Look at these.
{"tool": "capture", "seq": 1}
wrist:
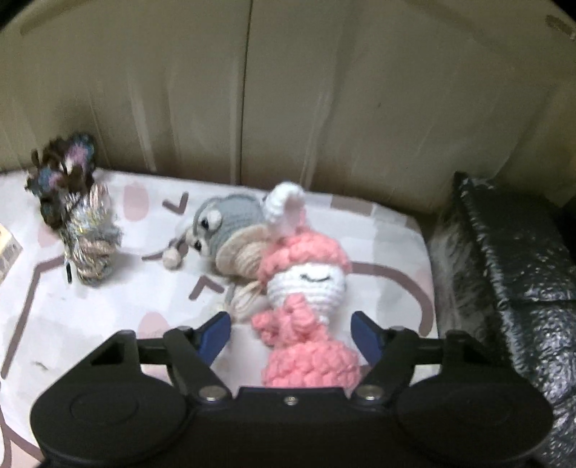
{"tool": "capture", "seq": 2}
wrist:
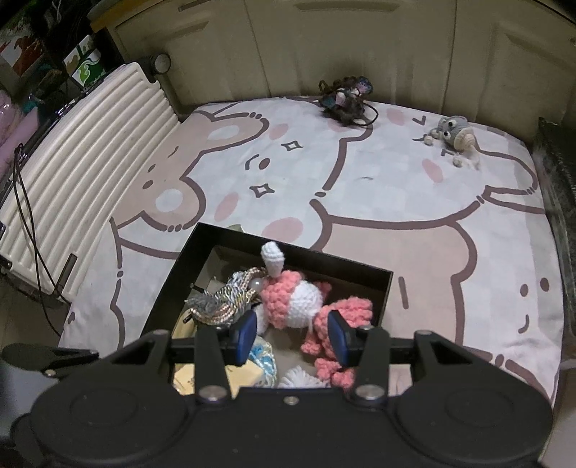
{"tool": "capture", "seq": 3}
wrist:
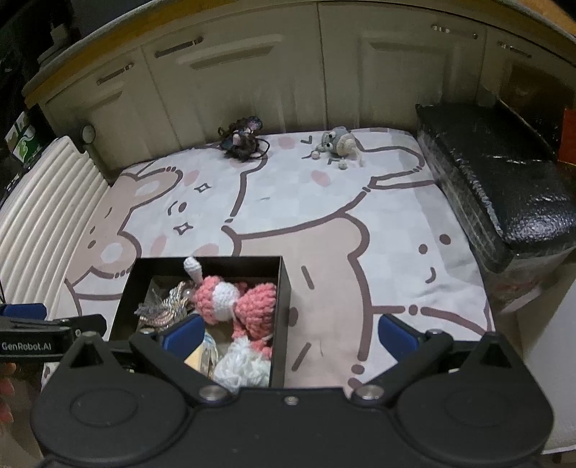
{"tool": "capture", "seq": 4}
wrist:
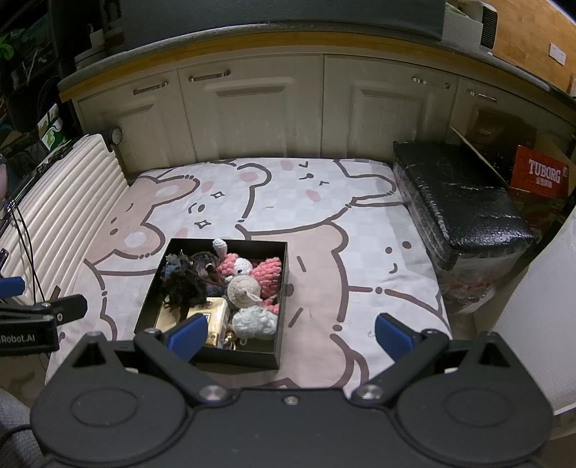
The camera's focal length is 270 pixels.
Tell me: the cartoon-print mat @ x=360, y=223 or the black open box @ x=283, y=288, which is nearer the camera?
black open box
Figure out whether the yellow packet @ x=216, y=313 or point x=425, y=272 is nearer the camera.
yellow packet @ x=216, y=313
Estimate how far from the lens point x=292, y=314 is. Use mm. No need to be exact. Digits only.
394
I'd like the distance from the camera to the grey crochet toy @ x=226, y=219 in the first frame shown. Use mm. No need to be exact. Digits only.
166
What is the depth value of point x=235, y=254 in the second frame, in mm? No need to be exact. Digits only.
301
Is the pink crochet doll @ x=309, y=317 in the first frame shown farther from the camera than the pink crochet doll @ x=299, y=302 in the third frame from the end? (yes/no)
no
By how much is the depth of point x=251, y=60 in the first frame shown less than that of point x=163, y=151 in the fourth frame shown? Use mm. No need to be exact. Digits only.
510
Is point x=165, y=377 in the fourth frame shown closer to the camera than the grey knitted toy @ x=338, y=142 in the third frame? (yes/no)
yes
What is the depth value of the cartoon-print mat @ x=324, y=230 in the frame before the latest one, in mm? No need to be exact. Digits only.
380
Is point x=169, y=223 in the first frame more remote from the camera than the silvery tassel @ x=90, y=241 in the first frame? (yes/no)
yes
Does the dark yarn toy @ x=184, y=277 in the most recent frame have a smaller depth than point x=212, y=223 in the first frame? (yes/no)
no
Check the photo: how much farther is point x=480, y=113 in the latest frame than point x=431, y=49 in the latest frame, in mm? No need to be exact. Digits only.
120
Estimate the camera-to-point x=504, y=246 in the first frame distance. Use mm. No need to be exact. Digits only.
150
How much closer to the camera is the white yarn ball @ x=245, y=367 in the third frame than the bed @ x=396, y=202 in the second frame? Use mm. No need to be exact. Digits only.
90
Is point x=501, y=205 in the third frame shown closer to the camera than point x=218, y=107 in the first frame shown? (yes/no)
no
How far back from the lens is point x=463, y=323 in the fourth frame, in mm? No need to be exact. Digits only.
538
